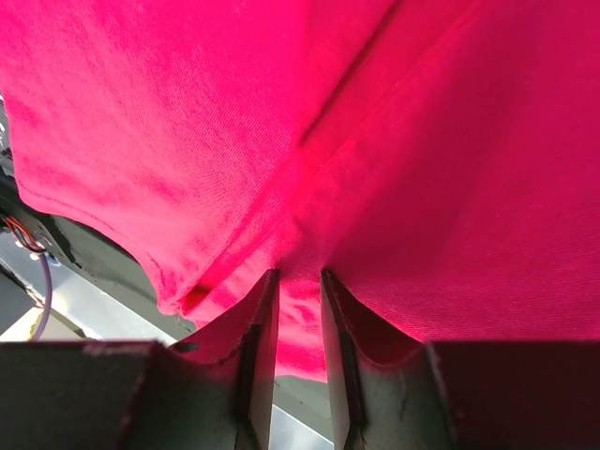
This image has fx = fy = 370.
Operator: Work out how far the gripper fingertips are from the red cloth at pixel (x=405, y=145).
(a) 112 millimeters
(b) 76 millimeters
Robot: (b) 76 millimeters
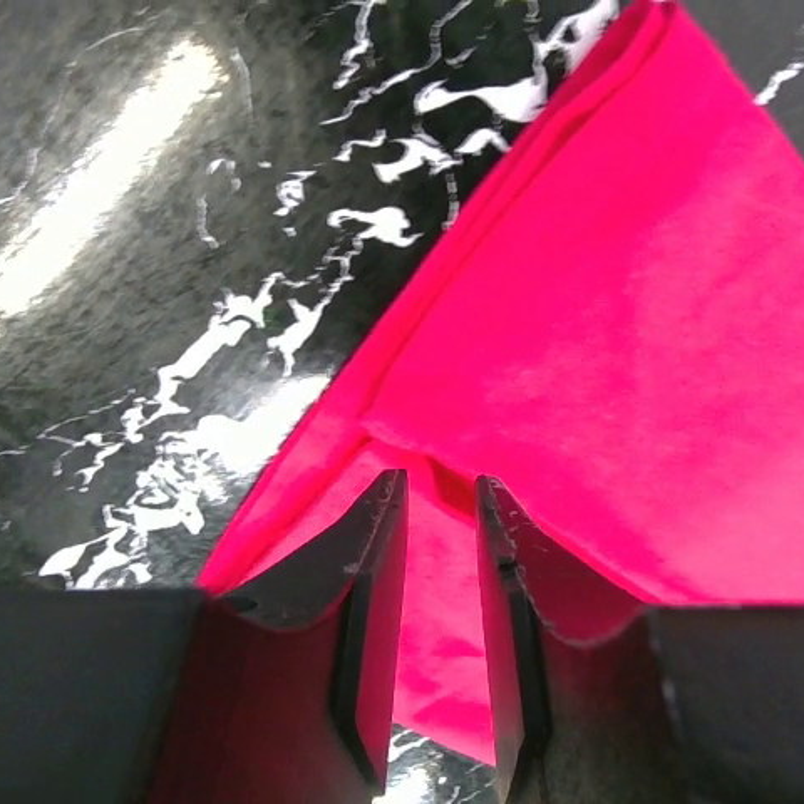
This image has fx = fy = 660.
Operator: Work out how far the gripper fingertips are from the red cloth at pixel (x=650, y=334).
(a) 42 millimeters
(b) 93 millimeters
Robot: (b) 93 millimeters
